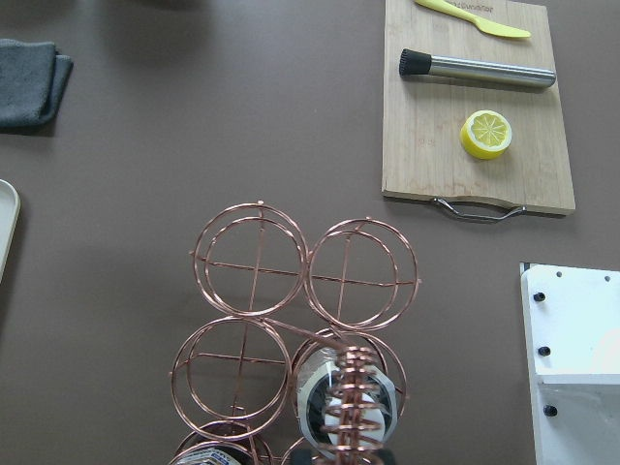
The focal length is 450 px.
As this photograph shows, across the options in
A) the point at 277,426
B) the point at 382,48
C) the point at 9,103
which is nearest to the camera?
the point at 277,426

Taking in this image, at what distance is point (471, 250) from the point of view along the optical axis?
21.22 inches

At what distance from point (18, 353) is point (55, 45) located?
0.384m

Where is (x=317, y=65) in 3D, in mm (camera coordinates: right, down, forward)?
(9, -231, 612)

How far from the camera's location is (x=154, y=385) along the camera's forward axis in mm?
461

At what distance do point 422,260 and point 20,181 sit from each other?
0.478 meters

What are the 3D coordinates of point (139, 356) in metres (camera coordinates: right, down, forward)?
(-0.179, 0.126, 0.470)

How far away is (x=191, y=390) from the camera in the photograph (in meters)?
0.460

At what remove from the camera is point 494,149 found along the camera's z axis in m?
0.552

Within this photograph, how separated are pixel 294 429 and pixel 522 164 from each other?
16.56 inches

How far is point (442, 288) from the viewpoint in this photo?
52.0 centimetres

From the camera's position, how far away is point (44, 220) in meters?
0.510

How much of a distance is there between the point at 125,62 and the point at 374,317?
454mm

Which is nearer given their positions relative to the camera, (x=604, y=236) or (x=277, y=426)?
(x=277, y=426)

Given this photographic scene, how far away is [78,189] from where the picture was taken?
526 millimetres

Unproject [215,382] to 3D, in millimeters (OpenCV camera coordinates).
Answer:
(-98, 152, 467)

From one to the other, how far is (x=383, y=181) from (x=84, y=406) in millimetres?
406

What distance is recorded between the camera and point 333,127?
58.1 cm

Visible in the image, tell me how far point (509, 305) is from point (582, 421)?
13.6 centimetres

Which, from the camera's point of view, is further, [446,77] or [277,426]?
[446,77]

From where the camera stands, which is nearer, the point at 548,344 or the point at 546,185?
the point at 548,344

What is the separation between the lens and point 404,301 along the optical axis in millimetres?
512

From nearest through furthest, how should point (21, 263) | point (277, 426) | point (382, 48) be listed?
point (277, 426) → point (21, 263) → point (382, 48)
